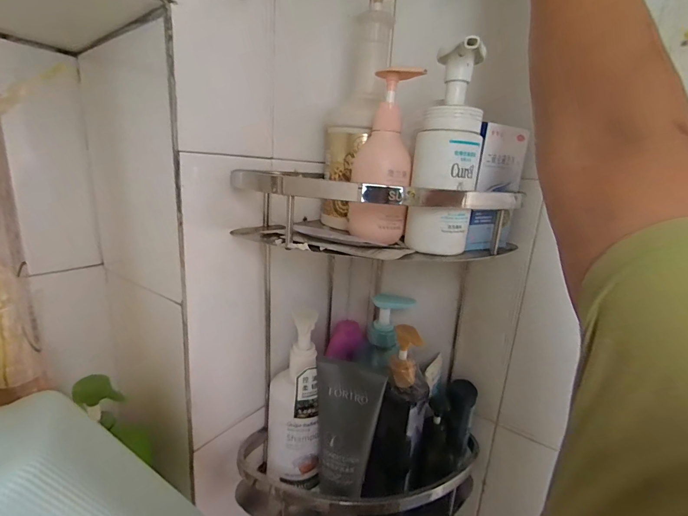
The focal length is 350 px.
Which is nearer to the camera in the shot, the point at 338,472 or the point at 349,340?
the point at 338,472

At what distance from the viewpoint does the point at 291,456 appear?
0.390 m

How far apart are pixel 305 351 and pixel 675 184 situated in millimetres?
330

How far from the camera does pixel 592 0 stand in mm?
213

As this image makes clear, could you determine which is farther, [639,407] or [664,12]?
[664,12]

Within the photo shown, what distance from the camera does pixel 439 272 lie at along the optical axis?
450mm

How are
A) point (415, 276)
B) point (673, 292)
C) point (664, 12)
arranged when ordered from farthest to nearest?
point (415, 276)
point (664, 12)
point (673, 292)

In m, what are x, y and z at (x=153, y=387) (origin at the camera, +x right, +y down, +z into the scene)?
(-0.208, 0.142, 0.381)

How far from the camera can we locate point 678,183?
0.178 m

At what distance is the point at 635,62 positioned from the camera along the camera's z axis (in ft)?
0.632

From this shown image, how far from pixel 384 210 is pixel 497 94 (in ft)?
0.644

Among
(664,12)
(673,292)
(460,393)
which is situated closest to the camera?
(673,292)

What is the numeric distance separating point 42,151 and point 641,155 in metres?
0.521

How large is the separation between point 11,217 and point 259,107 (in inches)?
9.63

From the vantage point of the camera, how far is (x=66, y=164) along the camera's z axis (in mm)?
392

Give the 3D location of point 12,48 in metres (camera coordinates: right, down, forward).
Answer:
(-0.321, -0.203, 0.338)

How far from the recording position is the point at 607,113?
0.202 metres

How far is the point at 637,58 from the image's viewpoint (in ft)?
0.632

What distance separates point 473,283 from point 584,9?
0.280m

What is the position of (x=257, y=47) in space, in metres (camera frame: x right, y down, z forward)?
(-0.084, -0.206, 0.341)

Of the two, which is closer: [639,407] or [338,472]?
[639,407]

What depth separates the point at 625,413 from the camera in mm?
175

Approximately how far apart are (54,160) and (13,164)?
36mm
